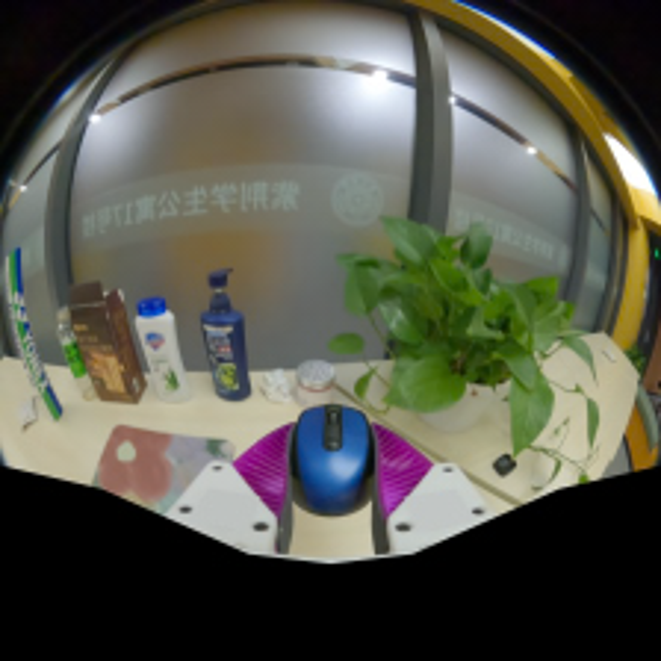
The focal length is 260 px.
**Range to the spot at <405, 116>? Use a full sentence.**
Relative to the camera, the spot at <405, 116> sits at a depth of 430mm.

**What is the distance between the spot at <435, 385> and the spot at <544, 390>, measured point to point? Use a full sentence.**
The segment joining the spot at <435, 385> and the spot at <544, 390> has a length of 145mm.

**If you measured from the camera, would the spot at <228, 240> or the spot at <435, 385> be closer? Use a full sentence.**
Checking the spot at <228, 240> against the spot at <435, 385>, the one with less depth is the spot at <435, 385>.

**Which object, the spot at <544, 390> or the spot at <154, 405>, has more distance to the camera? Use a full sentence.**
Of the pair the spot at <544, 390> and the spot at <154, 405>, the one farther out is the spot at <154, 405>.

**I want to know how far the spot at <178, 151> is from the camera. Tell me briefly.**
The spot at <178, 151> appears at a camera distance of 379mm.

